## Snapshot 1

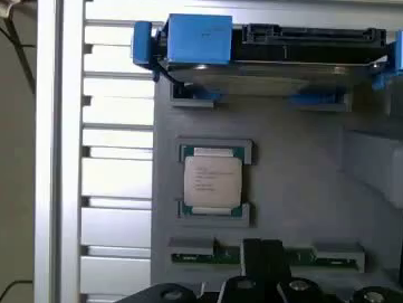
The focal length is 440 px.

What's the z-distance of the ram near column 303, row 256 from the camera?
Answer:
Approx. 328 millimetres
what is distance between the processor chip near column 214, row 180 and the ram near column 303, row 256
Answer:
Approx. 88 millimetres
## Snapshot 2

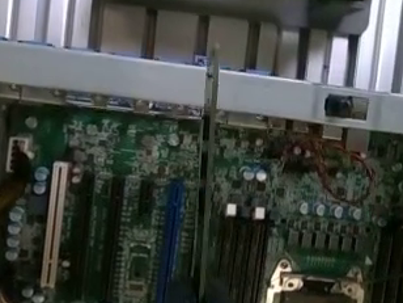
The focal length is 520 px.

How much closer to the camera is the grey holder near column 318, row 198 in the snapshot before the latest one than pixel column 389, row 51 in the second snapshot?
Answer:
84 millimetres
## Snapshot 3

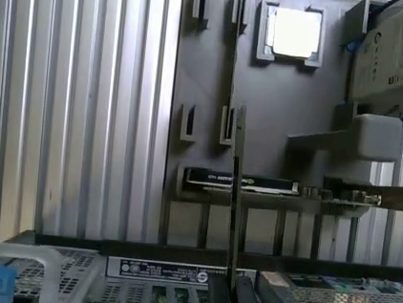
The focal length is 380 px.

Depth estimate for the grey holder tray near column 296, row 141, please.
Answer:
Approx. 357 millimetres
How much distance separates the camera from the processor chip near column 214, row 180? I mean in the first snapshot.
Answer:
Approx. 325 millimetres
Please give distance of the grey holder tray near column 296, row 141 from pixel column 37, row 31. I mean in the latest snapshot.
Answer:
Approx. 264 millimetres
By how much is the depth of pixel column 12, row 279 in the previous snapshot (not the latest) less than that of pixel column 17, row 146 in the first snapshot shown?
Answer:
923 millimetres
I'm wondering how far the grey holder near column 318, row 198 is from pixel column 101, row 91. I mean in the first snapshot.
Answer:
Approx. 188 millimetres
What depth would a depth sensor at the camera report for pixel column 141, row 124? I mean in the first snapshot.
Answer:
Approx. 350 millimetres
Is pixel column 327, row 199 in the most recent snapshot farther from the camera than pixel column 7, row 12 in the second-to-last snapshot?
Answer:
No
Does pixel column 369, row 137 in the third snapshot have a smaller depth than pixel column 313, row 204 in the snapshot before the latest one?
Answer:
Yes
